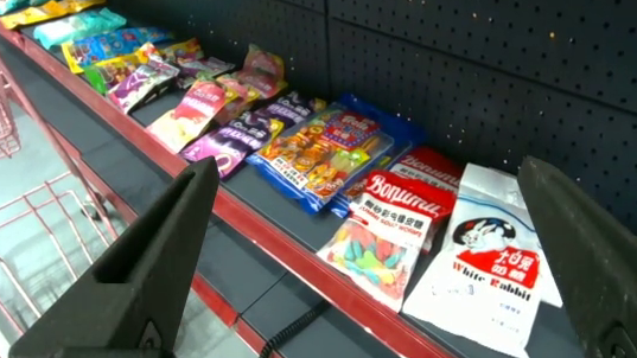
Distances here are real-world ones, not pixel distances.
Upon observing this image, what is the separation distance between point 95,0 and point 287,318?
1.122 m

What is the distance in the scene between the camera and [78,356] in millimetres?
66

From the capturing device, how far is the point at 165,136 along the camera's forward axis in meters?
0.722

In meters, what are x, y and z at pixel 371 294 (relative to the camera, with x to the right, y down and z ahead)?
(0.066, 0.143, 0.472)

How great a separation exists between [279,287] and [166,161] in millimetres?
415

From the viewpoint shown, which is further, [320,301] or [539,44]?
[320,301]

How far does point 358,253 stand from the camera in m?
0.501

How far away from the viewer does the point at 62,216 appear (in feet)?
4.104

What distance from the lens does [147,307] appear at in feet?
0.273

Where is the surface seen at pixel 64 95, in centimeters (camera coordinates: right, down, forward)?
(-101.9, -33.6, 163.0)

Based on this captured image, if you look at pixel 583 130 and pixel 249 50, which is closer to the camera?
pixel 583 130

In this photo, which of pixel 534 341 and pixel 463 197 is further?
pixel 463 197

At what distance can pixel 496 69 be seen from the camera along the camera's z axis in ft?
1.722

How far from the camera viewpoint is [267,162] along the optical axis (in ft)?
2.018

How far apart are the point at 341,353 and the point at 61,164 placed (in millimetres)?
1229

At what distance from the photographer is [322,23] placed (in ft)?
2.287

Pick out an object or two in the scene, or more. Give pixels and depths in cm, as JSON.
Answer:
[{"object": "flat colourful candy packets", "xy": [338, 148], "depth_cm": 62.4}]

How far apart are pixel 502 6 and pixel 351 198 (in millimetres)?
318
